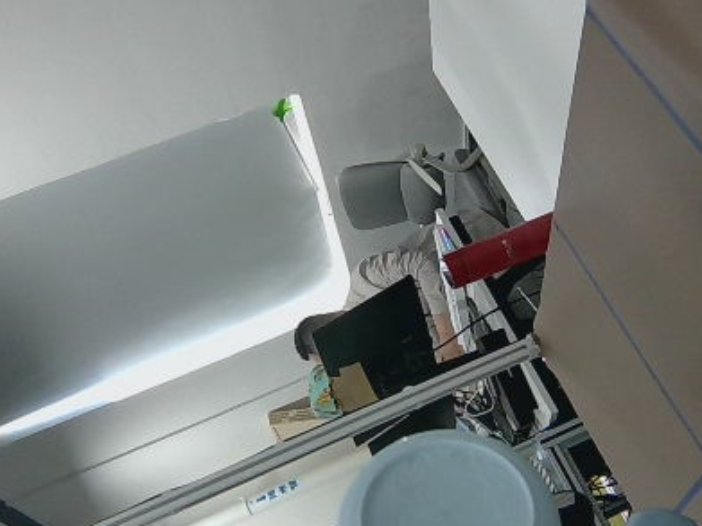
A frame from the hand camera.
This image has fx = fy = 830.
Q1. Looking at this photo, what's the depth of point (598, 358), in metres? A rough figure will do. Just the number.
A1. 1.22

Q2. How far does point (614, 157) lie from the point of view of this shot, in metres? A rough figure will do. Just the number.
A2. 0.91

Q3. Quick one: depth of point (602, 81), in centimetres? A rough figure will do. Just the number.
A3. 87

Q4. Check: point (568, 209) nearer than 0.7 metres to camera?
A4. No.

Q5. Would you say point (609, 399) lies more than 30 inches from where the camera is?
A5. Yes.

